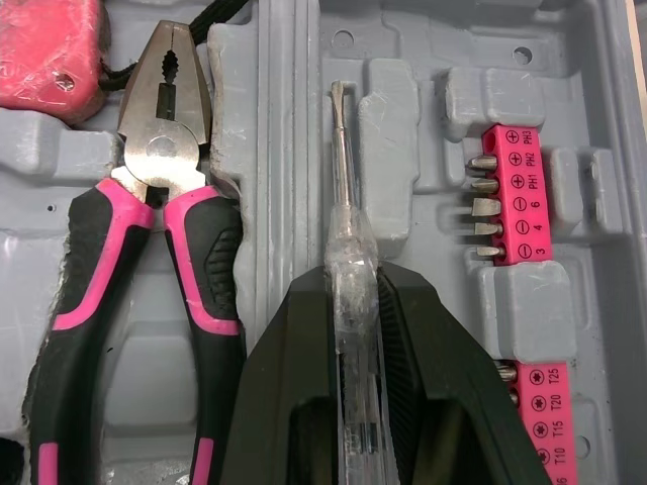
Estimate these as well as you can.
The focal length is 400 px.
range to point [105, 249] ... 0.108 m
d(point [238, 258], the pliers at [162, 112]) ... 0.050 m
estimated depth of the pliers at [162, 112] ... 0.120 m
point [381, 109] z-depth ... 0.128 m
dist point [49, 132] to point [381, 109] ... 0.101 m
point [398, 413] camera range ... 0.070 m
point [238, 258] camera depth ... 0.117 m
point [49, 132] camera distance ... 0.117 m
